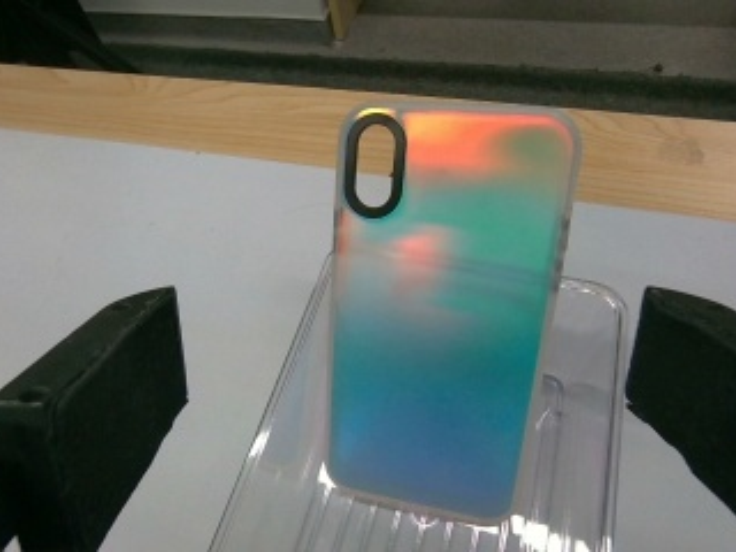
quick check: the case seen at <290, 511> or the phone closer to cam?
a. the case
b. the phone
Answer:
b.
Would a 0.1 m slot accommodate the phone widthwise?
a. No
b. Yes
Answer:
b.
